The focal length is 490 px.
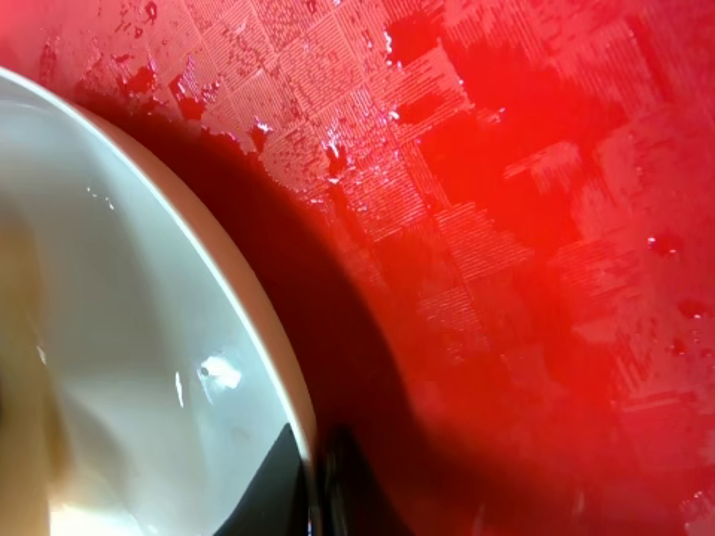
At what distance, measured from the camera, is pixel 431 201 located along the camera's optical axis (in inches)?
3.13

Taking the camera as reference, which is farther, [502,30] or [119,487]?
[119,487]

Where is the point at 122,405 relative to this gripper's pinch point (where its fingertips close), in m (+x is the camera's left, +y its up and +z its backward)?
(0.050, 0.000, -0.022)

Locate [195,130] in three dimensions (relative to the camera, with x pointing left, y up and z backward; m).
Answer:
(0.032, 0.027, -0.094)

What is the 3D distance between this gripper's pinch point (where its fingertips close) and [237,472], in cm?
2.4

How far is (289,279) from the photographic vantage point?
93 millimetres

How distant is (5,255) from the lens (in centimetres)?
11.8

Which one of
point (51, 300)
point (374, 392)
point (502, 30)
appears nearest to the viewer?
point (502, 30)

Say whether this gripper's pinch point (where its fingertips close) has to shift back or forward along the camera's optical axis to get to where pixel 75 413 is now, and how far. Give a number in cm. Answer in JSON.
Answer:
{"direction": "forward", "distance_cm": 2.9}

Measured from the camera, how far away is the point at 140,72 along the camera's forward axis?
0.314 feet

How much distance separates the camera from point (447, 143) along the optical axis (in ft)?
0.251

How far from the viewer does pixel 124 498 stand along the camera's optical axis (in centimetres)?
12.3

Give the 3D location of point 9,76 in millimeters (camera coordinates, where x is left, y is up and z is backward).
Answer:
(77, 43, -100)

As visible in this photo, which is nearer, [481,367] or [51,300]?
[481,367]

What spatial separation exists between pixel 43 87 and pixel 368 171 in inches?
3.28

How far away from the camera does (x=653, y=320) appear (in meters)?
0.072

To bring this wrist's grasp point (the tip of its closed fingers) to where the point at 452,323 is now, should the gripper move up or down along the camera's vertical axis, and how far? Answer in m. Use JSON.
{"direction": "up", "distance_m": 0.025}

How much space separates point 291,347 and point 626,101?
68mm

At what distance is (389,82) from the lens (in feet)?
0.255

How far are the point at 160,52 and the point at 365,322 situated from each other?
2.63 inches

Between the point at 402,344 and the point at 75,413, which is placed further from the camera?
the point at 75,413

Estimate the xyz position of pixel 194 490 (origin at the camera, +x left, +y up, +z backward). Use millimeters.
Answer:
(39, -53, -113)

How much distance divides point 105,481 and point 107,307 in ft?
0.168

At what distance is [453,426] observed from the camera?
0.087 meters

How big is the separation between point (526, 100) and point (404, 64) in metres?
0.019

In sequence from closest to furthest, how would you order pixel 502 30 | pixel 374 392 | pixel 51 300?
pixel 502 30, pixel 374 392, pixel 51 300
